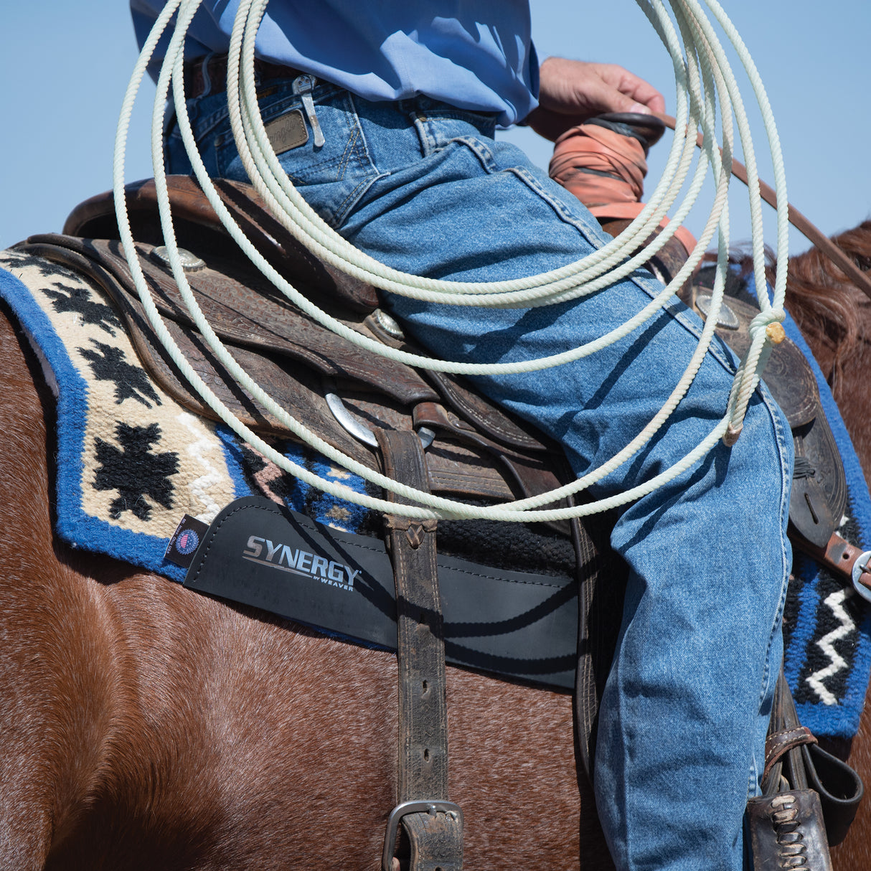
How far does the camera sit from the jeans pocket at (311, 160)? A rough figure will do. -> Close to 108 centimetres.
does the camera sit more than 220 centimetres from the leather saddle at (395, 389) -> No
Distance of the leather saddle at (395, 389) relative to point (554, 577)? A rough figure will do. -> approx 21 centimetres
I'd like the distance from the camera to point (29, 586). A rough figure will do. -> Point (29, 586) sits about 90 centimetres away.
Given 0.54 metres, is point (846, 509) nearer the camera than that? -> No
